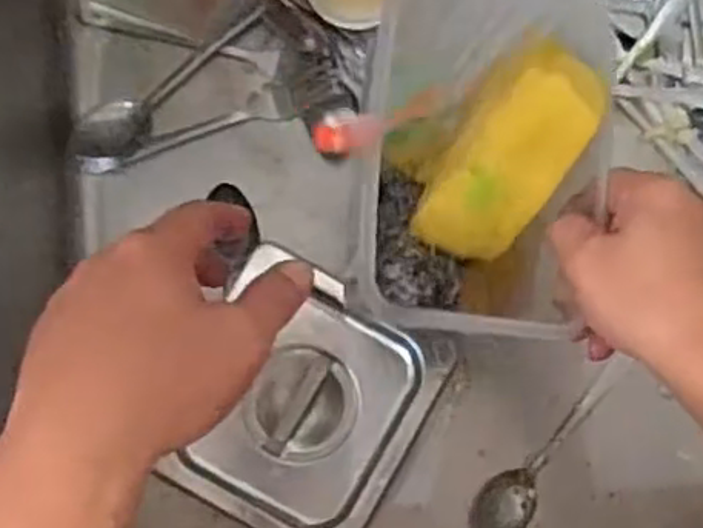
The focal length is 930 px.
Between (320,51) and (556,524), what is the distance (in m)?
0.59

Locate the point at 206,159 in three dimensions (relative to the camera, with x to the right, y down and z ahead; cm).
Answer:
(-10.1, -7.3, 69.1)

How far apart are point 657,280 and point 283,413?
12.31 inches

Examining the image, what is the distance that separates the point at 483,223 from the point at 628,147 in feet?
0.86

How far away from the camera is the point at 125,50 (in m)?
0.69

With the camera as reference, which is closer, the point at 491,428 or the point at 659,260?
the point at 659,260

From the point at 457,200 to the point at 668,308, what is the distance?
0.12 metres

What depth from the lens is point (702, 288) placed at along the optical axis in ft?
1.31

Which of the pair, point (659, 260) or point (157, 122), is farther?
point (157, 122)

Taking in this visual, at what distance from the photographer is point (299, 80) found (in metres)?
0.69

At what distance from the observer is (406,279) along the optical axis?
0.43m

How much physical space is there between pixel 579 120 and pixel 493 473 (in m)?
0.30

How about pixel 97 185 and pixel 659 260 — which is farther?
pixel 97 185

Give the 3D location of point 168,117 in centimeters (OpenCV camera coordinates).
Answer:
(-12.7, -10.2, 69.0)

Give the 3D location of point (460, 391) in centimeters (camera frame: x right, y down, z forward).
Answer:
(7.8, 9.0, 64.9)

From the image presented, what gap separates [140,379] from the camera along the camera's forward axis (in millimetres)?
319

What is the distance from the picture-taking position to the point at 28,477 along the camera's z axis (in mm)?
300

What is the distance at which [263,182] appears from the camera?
0.69 m

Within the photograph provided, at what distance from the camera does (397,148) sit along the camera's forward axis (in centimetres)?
52.0

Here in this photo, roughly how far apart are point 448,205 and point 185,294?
0.17 metres

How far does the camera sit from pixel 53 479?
301 millimetres
